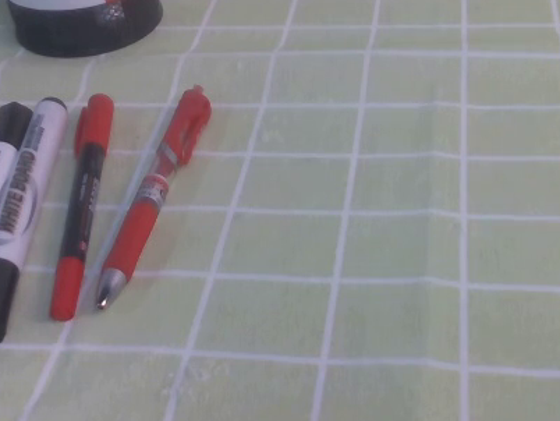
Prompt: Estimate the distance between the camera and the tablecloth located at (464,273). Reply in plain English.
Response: The depth is 0.308 m.

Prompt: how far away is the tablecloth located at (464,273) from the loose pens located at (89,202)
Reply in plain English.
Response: 0.155 m or so.

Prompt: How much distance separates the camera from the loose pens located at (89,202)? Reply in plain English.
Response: 0.351 m from the camera.

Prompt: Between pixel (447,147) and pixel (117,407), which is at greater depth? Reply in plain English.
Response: Pixel (447,147), by depth.

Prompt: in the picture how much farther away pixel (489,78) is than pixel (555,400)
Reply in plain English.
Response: Roughly 0.149 m.

